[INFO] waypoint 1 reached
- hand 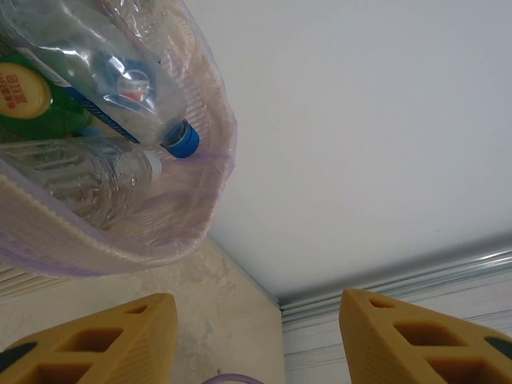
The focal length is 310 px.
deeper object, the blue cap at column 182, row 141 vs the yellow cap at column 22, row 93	The blue cap.
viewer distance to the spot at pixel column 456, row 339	6 cm.
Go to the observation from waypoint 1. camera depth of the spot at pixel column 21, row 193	10 cm.
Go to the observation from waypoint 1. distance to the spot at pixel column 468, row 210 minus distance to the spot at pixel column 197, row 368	25 cm.
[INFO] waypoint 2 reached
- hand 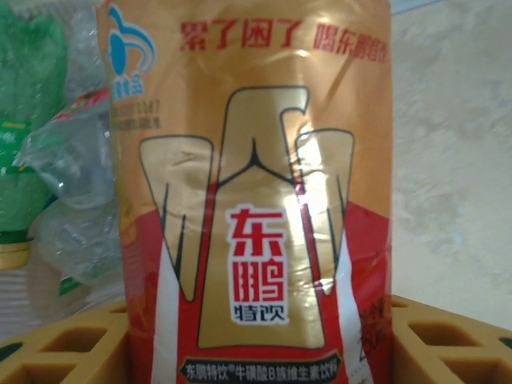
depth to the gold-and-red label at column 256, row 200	6 cm.
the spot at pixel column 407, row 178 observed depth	46 cm.
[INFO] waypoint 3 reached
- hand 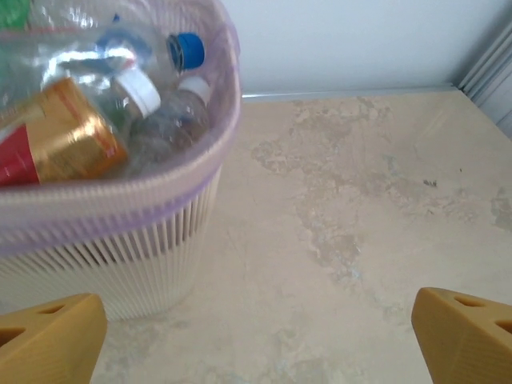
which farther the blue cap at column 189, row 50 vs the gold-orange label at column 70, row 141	The blue cap.
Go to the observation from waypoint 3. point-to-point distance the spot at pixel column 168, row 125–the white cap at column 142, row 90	4 cm.
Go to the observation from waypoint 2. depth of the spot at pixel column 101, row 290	20 cm.
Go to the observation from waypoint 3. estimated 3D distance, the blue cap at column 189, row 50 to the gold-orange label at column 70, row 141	14 cm.
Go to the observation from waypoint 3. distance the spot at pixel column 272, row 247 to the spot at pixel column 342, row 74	54 cm.
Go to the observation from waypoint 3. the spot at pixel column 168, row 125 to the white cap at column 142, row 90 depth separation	3 cm.
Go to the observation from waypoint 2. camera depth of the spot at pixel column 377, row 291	6 cm.
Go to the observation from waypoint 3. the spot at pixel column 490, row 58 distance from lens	83 cm.
